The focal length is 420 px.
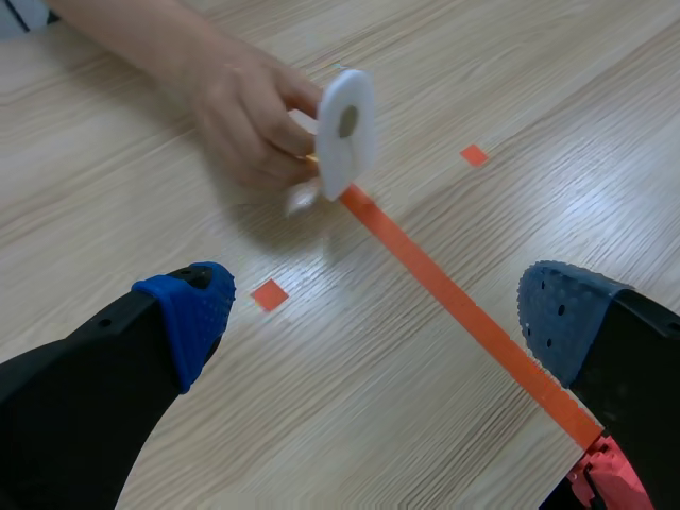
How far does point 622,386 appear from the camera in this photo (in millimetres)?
83

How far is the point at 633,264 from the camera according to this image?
31.8cm

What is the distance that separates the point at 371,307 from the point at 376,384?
5.3cm

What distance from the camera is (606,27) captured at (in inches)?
18.00

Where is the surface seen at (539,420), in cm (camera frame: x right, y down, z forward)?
(12.4, 9.9, 26.3)

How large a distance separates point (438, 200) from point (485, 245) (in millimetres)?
53

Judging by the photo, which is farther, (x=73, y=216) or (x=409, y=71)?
(x=409, y=71)

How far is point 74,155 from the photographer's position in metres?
0.350

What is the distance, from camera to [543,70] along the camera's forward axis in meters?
0.420

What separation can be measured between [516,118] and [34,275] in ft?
1.381

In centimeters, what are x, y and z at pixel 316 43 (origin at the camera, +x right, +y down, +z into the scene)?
(-2.9, -22.8, 42.8)

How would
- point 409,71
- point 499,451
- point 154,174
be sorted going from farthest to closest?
1. point 409,71
2. point 154,174
3. point 499,451

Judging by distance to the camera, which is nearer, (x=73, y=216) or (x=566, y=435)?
(x=566, y=435)

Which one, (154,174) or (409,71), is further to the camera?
(409,71)

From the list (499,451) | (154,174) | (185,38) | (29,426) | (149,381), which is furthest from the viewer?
(154,174)

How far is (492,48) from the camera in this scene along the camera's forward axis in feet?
1.424

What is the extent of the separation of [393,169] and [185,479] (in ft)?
0.888

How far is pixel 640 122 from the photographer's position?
39.0 cm

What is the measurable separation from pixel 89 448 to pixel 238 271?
23.6cm

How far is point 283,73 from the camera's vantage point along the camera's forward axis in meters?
0.286

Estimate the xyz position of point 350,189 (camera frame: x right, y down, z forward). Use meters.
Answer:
(0.005, -0.061, 0.342)

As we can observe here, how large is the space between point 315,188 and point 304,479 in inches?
8.35

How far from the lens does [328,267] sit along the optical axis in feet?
1.012
